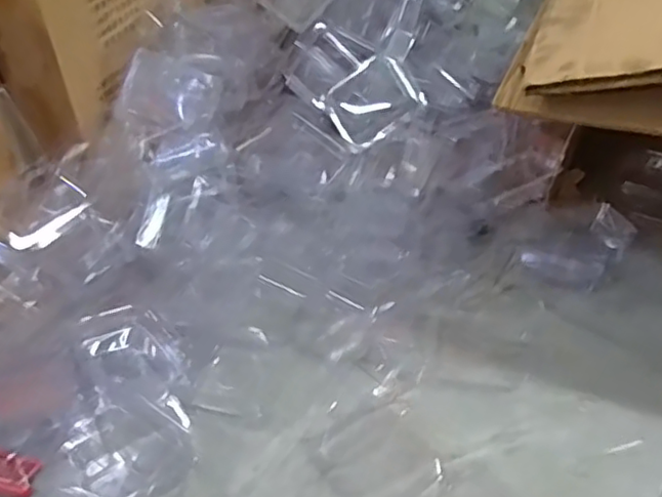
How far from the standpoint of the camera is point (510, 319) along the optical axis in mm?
584

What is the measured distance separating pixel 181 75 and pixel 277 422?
349mm

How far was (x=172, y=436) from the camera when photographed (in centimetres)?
49.6

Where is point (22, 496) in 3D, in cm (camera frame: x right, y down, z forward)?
(-22.2, 17.8, 46.2)

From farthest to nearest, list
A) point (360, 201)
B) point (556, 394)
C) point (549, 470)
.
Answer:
point (360, 201) → point (556, 394) → point (549, 470)

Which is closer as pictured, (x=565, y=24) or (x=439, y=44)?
(x=565, y=24)

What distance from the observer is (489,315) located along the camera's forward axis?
587mm

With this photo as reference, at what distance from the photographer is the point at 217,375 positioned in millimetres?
536

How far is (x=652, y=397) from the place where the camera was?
1.675ft

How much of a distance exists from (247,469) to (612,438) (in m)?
0.27

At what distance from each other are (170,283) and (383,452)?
236 mm

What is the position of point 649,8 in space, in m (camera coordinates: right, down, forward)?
(0.251, -0.189, 0.521)

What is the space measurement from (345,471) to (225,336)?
0.16 meters

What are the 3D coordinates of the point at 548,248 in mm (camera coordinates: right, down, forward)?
(214, 1, 647)

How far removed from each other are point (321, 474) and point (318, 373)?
0.306ft

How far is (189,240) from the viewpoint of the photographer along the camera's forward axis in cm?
58.7

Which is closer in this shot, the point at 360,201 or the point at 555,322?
the point at 555,322

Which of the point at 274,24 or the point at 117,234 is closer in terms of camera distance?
the point at 117,234

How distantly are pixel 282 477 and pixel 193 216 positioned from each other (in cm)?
24.9

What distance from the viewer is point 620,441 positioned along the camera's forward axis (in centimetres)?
48.3

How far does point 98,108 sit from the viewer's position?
2.061ft

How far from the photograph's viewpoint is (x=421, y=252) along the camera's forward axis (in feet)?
2.06

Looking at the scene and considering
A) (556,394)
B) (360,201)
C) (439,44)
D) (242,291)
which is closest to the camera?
(556,394)
